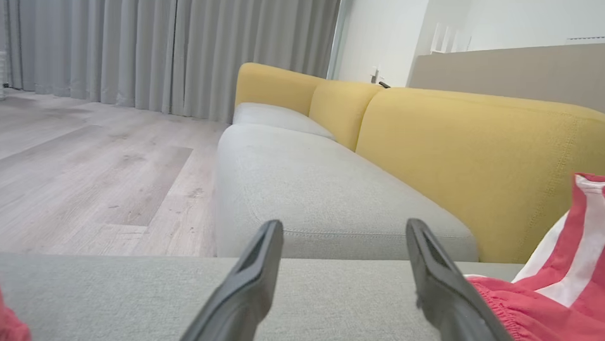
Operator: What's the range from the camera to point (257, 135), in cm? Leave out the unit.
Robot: 119.3
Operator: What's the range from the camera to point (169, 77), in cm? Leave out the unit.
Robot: 337.5
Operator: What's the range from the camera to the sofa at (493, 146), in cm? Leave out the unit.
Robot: 74.8
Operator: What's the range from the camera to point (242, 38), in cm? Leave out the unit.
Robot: 341.1
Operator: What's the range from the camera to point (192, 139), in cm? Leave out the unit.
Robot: 253.9
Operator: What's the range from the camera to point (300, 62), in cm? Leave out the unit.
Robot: 357.1
